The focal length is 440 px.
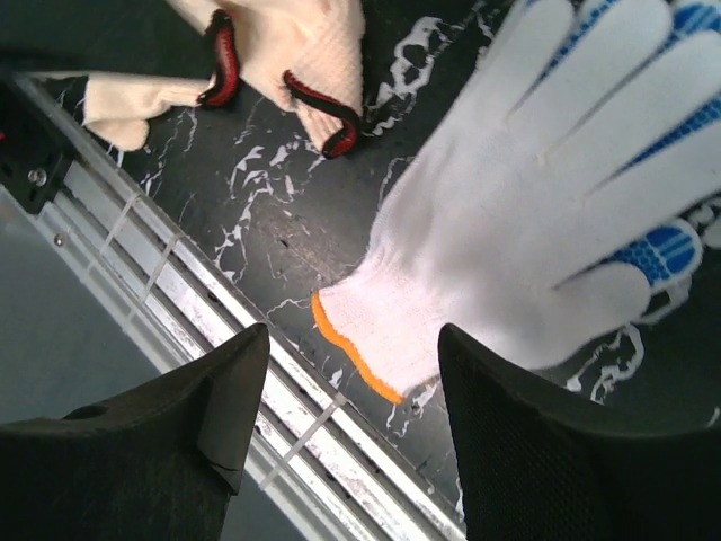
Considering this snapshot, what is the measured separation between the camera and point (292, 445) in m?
0.296

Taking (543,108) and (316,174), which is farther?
(316,174)

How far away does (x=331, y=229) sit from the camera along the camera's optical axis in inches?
10.61

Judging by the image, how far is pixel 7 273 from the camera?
37.9cm

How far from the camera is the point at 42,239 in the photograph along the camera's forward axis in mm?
361

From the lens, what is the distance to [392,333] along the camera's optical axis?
242 mm

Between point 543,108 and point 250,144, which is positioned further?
point 250,144

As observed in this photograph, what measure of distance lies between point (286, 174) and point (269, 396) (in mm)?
147

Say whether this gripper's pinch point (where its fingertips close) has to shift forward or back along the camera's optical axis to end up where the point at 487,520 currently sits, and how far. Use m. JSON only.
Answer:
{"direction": "back", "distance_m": 0.057}

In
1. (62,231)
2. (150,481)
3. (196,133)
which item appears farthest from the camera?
(62,231)

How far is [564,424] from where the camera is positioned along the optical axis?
0.213 feet

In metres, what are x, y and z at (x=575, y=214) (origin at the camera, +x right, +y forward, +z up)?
(0.100, 0.206, 0.028)

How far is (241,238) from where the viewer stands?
294 millimetres

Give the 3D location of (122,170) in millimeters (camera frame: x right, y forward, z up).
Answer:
(-178, 327, 78)

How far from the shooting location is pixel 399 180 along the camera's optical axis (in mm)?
232

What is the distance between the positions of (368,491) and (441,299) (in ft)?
0.448

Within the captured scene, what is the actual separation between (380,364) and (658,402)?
14.0 centimetres

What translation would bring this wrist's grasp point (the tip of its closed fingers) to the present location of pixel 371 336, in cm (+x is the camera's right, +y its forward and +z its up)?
(0.8, 9.4, -1.4)

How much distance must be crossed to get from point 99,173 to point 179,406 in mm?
324

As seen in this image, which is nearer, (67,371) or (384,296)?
(384,296)

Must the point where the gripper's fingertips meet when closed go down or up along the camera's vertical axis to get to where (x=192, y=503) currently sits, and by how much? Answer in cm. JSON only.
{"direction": "down", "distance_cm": 2.2}

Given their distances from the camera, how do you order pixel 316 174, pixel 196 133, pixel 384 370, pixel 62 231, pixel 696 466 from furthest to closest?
pixel 62 231
pixel 196 133
pixel 316 174
pixel 384 370
pixel 696 466

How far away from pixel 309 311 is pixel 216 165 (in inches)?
4.61

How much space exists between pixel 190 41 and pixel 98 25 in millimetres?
19

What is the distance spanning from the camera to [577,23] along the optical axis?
0.203 m

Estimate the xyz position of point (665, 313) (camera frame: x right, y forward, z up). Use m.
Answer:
(0.147, 0.211, -0.019)

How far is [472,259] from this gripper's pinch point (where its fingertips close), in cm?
10.1
